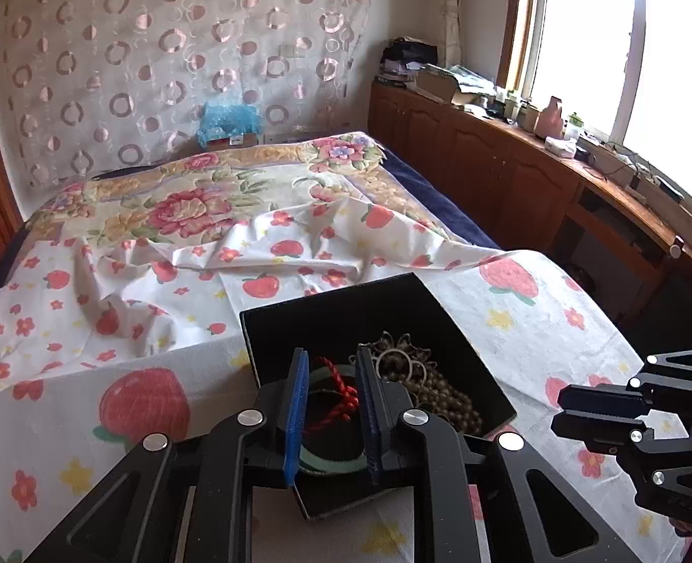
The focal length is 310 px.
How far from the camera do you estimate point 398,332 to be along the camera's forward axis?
228mm

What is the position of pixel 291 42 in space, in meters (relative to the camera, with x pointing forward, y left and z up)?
(1.430, 0.305, 1.402)

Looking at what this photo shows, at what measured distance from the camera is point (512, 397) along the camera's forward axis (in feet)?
0.716

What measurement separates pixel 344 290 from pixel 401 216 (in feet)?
1.866

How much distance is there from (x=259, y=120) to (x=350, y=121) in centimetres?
66.3

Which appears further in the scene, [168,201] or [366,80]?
[366,80]

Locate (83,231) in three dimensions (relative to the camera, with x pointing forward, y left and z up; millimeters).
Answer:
(686, 781, 150)

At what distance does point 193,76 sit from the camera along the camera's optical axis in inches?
52.62

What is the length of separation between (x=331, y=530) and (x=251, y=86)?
1.998 meters

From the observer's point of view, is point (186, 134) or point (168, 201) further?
point (186, 134)

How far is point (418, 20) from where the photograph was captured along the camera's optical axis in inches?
62.13

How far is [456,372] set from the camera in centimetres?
19.4

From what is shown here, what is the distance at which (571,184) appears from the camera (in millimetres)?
959

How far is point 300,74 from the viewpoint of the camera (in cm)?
159.5

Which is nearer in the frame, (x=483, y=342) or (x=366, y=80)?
(x=483, y=342)

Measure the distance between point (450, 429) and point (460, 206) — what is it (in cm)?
164.2

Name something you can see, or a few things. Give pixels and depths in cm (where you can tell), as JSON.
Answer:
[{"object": "red bracelet", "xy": [336, 394]}, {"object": "rumpled flowered quilt", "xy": [211, 208], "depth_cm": 86.7}]

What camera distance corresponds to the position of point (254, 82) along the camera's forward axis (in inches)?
60.60
